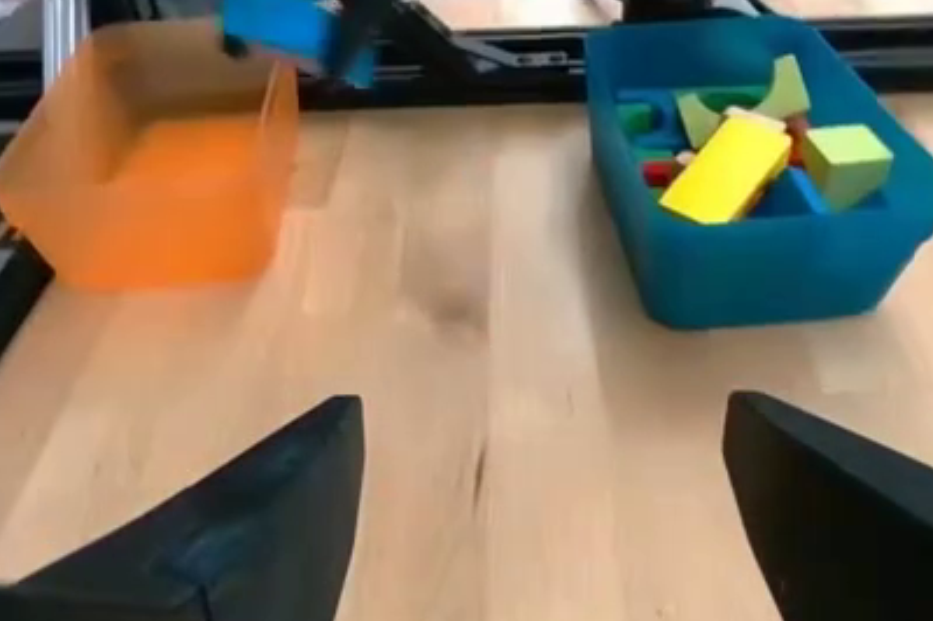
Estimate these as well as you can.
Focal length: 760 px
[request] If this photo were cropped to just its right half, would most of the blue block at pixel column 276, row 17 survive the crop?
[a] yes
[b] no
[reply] [b] no
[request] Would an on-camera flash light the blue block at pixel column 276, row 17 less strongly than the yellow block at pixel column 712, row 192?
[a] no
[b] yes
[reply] [a] no
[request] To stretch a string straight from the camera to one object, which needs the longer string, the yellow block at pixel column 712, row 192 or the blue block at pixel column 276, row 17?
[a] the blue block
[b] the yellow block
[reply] [b] the yellow block
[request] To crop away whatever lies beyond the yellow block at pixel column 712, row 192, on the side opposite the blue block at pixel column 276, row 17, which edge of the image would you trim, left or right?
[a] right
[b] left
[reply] [a] right
